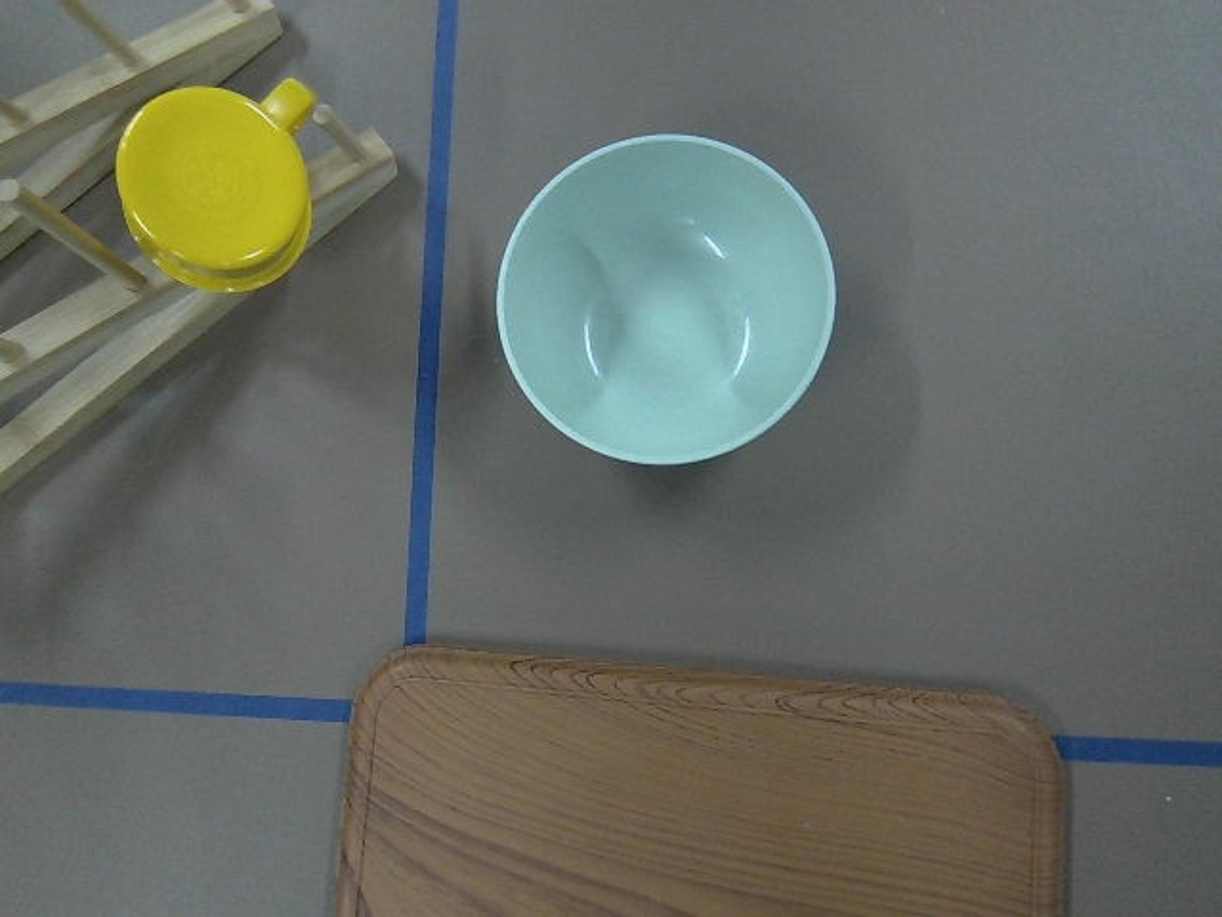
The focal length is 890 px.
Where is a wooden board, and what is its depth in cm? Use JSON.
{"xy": [524, 784], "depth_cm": 38.2}
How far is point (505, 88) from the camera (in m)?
0.44
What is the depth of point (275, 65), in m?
0.46
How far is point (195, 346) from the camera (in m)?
0.44
